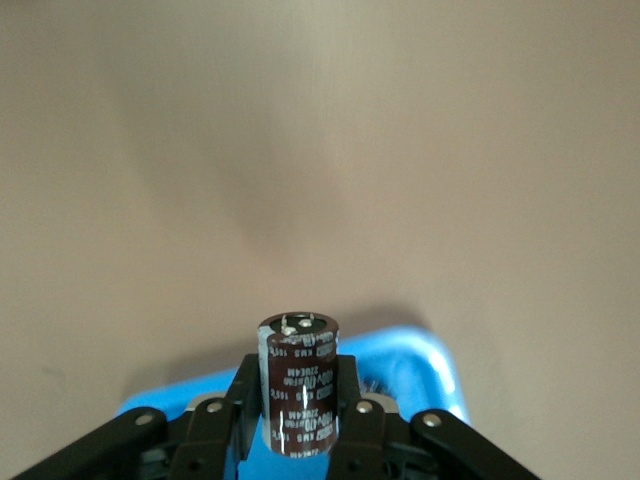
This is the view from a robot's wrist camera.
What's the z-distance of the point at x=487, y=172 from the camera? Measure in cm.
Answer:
From the lens, the point at x=487, y=172 is about 28.7 centimetres away.
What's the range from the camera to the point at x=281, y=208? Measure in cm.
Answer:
The point at x=281, y=208 appears at a camera distance of 30.0 centimetres.
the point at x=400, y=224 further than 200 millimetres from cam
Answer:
yes
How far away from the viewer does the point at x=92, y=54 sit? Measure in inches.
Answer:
Along the camera's viewing axis, the point at x=92, y=54 is 11.9 inches out.
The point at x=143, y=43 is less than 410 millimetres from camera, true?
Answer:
yes
